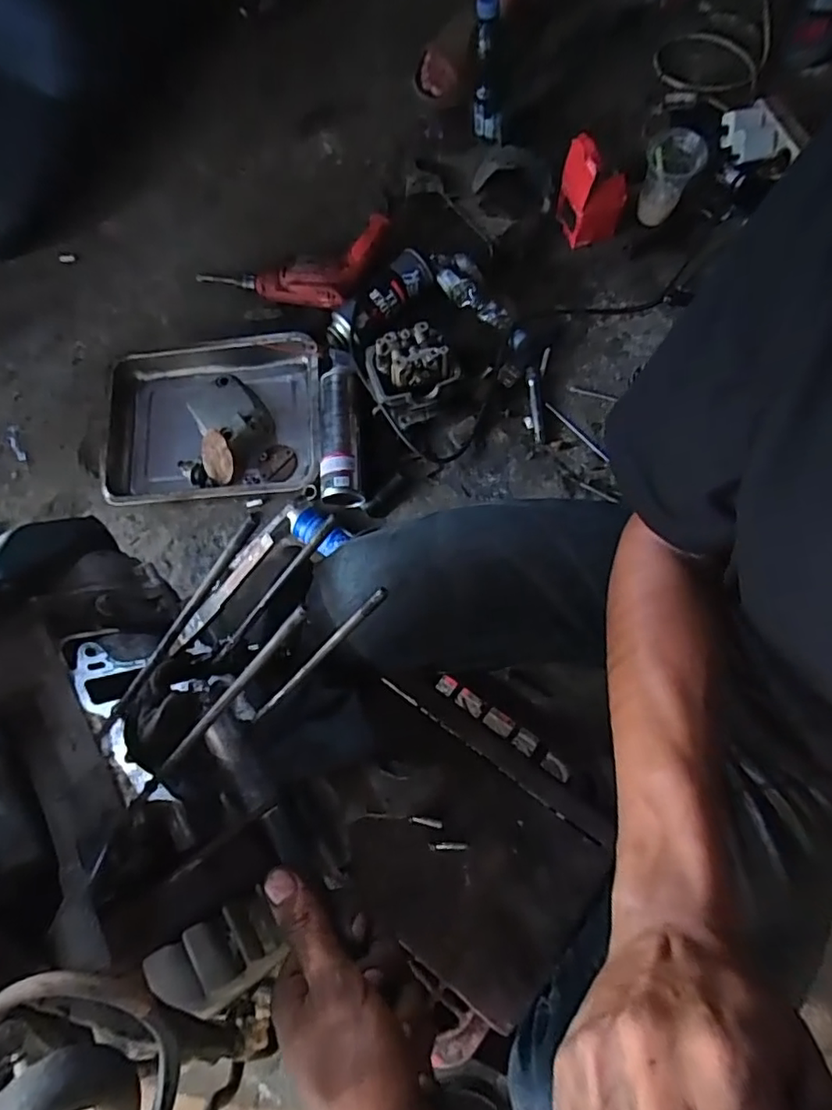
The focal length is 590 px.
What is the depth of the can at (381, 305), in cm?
92.6
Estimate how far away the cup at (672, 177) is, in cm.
92.9
